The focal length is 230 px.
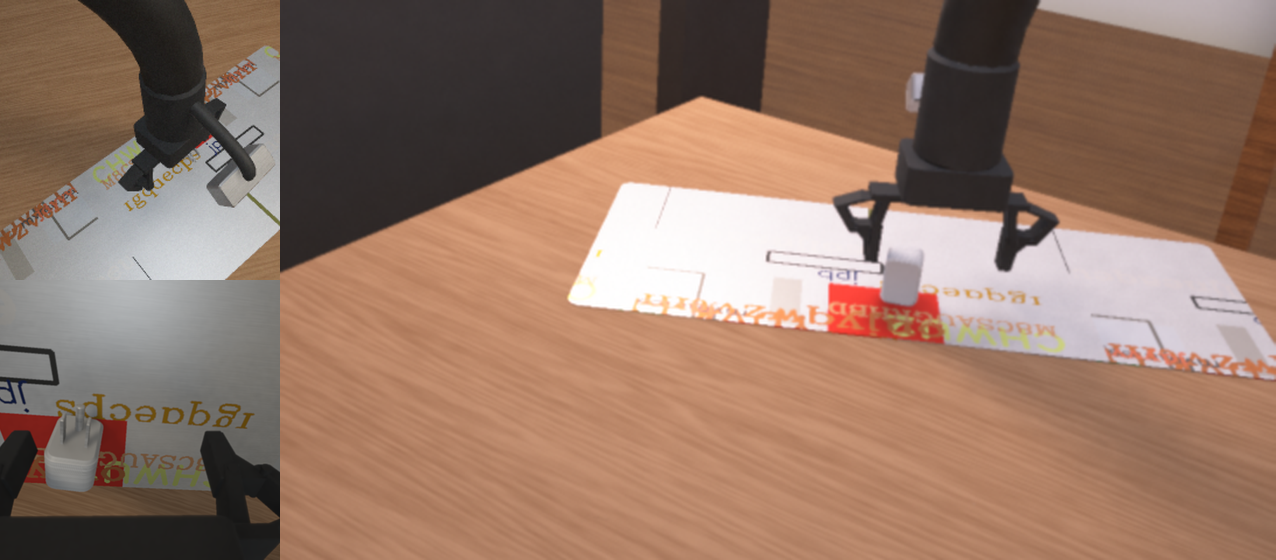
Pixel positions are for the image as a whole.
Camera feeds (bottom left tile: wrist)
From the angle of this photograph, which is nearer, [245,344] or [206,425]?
[245,344]

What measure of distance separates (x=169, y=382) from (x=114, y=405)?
0.119 feet

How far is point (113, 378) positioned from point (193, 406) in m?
0.051

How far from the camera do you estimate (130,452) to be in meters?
0.167

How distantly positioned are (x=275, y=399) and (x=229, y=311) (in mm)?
64

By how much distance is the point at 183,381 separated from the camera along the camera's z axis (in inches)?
5.07

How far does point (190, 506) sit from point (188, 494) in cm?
2.1

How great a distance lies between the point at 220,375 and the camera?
12.6cm

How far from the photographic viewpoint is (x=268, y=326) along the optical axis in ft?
0.360

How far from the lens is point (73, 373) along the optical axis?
12.5 centimetres

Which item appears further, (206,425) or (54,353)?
(206,425)

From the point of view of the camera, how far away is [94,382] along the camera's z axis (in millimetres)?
129

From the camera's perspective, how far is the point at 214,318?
10.7 centimetres

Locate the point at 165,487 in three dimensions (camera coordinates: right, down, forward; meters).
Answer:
(0.022, 0.058, 0.195)

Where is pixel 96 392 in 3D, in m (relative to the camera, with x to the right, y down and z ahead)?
(-0.025, -0.016, 0.133)

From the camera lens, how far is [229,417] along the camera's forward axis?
0.146 meters
